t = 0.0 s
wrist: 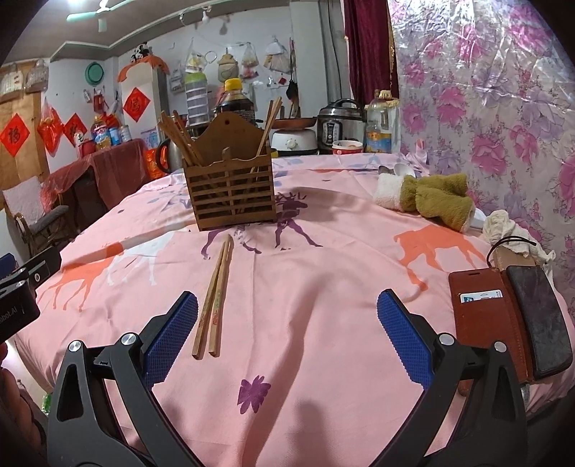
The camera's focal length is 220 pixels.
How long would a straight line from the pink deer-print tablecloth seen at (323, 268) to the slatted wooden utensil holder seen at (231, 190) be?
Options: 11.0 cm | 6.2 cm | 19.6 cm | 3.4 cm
19.6 cm
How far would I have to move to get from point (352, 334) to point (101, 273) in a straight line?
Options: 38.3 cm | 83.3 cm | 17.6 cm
38.3 cm
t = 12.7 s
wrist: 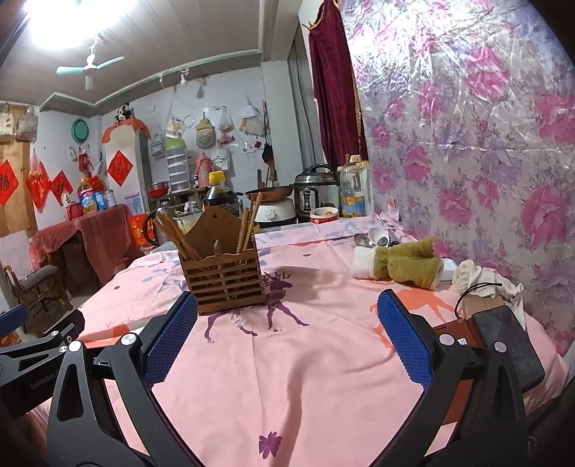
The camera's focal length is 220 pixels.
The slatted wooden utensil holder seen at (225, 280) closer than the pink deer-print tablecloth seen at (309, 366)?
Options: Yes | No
No
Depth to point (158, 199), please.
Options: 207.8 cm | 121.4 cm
207.8 cm
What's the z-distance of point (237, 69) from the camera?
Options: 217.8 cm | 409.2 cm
217.8 cm
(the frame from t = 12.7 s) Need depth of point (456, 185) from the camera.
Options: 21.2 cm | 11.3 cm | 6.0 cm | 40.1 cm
40.1 cm
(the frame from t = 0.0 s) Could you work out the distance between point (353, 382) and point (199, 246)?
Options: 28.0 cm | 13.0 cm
28.0 cm
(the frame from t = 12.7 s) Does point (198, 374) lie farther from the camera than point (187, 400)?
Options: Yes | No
Yes
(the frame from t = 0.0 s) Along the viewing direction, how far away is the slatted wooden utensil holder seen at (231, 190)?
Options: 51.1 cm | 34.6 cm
34.6 cm
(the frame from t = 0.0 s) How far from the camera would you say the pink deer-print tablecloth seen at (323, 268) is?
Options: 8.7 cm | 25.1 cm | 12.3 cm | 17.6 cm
25.1 cm
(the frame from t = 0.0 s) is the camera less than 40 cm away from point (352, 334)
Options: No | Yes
Yes
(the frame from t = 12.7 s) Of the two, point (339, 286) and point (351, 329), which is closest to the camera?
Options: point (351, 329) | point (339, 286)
point (351, 329)
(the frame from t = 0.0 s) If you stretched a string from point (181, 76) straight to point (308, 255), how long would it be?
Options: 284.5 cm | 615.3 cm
284.5 cm
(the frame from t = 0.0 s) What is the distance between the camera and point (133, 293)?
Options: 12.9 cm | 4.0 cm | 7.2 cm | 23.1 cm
23.1 cm
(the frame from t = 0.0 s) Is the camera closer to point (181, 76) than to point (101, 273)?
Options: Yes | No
No
